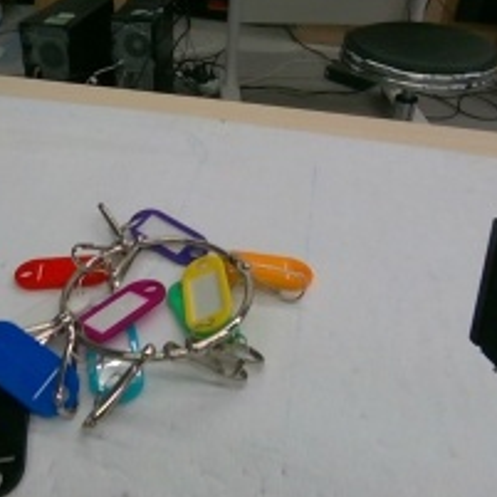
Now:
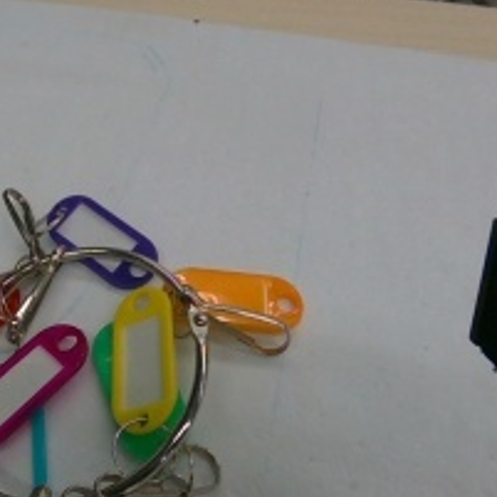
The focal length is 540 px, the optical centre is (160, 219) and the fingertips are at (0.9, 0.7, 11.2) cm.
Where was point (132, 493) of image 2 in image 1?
[206, 349]
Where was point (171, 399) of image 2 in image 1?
[228, 310]
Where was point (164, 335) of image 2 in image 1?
[220, 279]
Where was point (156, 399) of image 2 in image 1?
[217, 310]
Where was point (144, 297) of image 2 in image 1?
[204, 262]
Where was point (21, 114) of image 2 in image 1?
[101, 167]
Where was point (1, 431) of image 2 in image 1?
[108, 332]
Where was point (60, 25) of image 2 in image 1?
[126, 118]
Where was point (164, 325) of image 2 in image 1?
[220, 274]
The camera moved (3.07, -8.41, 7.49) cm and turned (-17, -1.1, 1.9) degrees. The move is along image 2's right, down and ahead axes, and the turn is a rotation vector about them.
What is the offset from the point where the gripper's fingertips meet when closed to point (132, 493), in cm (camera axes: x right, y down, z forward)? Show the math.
In image 1: (206, 349)
Lens distortion: small
Without the rotation = (206, 349) rotated by (17, 1.1, -1.9) degrees = (217, 185)
Disparity in y = 185 - 493 = -308 px
Pixels from centre = 185 - 219 = -34 px
Depth = (focal length * move down - pixels from centre * move ahead) / disparity = (540 * (-8.41) - (-34) * 7.49) / (-308) = (-4541.4 - (-254.66)) / (-308) = -4286.74 / (-308) = 13.9 cm
Right of the camera = (x - centre x) * depth / focal length = (132 - 160) * 13.9 / 540 = -0.7 cm
Down from the camera = (y - centre y) * depth / focal length = (493 - 219) * 13.9 / 540 = 7.1 cm
Offset = (right, down, depth) - fingertips = (-0.7, 7.1, 13.9) - (0.9, 0.7, 11.2) = (-1.6, 6.4, 2.7) cm
If I closed now, would that point be between the fingertips? no
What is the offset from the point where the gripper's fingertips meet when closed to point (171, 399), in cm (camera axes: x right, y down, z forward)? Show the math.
In image 1: (228, 310)
Lens distortion: small
Without the rotation = (228, 310) rotated by (17, 1.1, -1.9) degrees = (239, 146)
Disparity in y = 146 - 399 = -253 px
Pixels from centre = 146 - 219 = -73 px
Depth = (focal length * move down - pixels from centre * move ahead) / disparity = (540 * (-8.41) - (-73) * 7.49) / (-253) = (-4541.4 - (-546.77)) / (-253) = -3994.63 / (-253) = 15.8 cm
Right of the camera = (x - centre x) * depth / focal length = (171 - 160) * 15.8 / 540 = 0.3 cm
Down from the camera = (y - centre y) * depth / focal length = (399 - 219) * 15.8 / 540 = 5.3 cm
Offset = (right, down, depth) - fingertips = (0.3, 5.3, 15.8) - (0.9, 0.7, 11.2) = (-0.6, 4.6, 4.6) cm
If I closed now, would that point be between the fingertips? no
